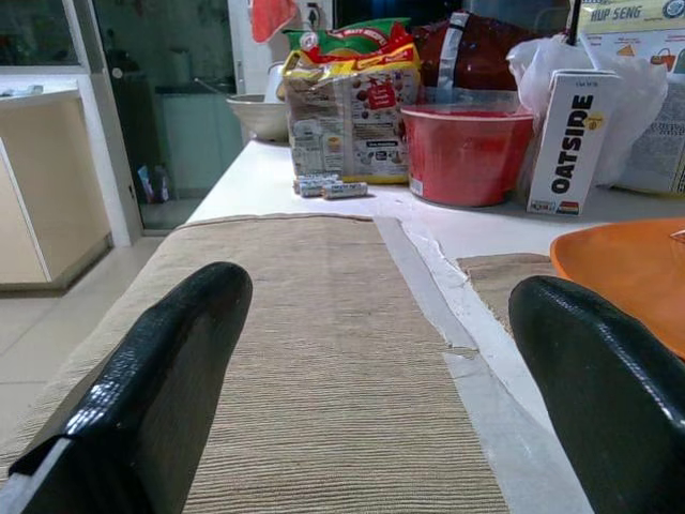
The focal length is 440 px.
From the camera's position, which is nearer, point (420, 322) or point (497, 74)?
point (420, 322)

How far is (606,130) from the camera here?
0.343 meters

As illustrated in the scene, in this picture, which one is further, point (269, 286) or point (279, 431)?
point (269, 286)

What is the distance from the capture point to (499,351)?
0.212 meters

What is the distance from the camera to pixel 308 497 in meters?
0.139

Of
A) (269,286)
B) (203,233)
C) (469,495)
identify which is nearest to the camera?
(469,495)

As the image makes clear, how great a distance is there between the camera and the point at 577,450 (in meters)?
0.078

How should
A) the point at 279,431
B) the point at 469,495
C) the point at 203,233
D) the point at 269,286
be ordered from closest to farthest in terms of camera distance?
the point at 469,495 → the point at 279,431 → the point at 269,286 → the point at 203,233

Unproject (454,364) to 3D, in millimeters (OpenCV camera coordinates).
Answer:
(50, 50, 202)

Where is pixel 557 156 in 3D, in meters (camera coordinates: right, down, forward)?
(0.175, -0.083, 0.362)

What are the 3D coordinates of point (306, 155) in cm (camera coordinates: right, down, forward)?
(-4.5, -11.2, 48.8)

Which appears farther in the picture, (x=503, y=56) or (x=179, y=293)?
(x=503, y=56)

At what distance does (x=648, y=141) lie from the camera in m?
0.408

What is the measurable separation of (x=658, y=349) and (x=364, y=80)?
16.64 inches

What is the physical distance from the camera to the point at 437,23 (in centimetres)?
50.6

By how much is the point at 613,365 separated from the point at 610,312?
0.45 inches

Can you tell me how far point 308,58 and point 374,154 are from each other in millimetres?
128

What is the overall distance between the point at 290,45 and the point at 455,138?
29.6 cm

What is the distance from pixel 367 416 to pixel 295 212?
0.843ft

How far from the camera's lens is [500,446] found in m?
0.159

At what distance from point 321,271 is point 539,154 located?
0.217 meters

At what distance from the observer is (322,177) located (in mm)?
470

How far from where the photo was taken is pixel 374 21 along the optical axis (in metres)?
0.529
